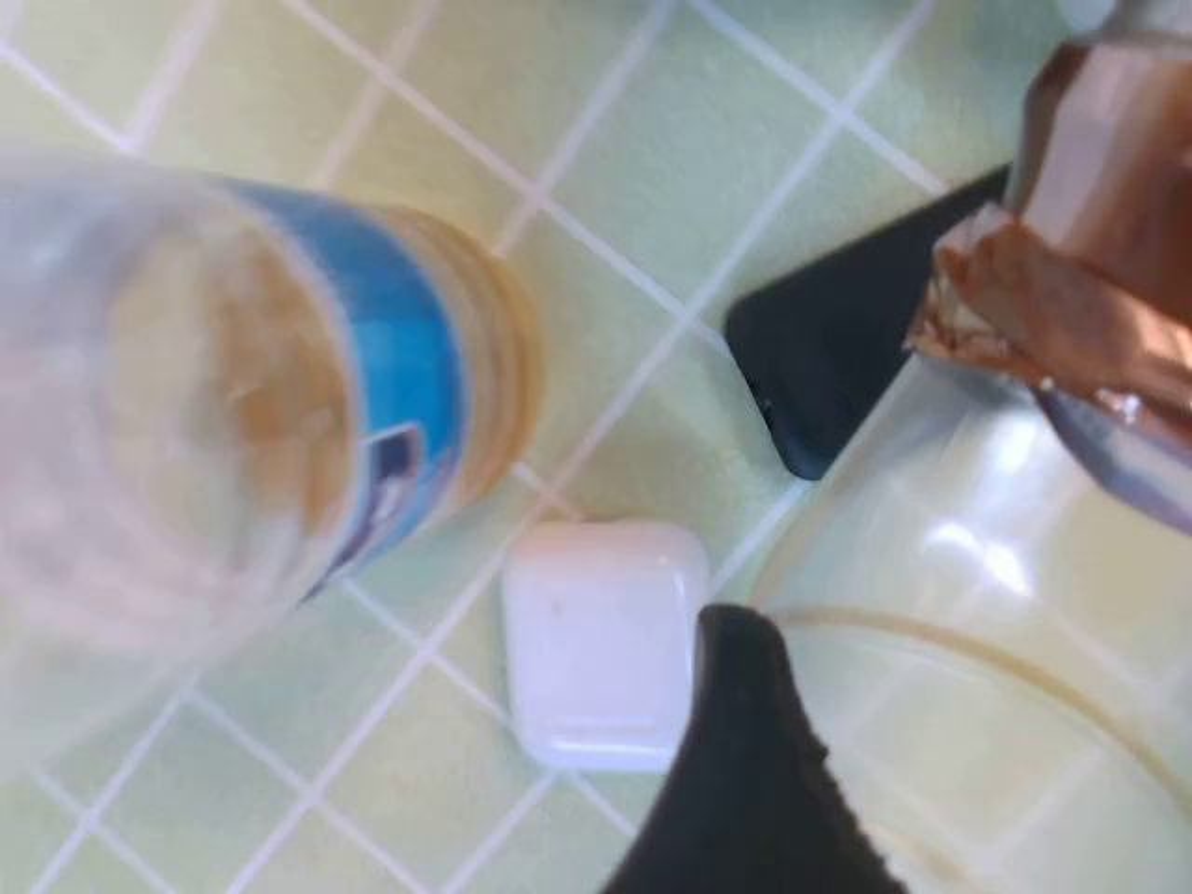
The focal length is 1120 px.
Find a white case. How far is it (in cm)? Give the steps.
Pixel: (604, 643)
Opposite edges: (599, 770), (605, 523)
Span in the image = √((605 - 599)² + (770 - 523)²) = 247 px
Physical span ≈ 5.2 cm
Distance from the camera = focal length × physical span / span in the image = 1120 × 5.2 / 247 = 23.6 cm
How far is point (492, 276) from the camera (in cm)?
21.2
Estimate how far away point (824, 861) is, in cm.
6.6
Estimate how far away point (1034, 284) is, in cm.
10.7
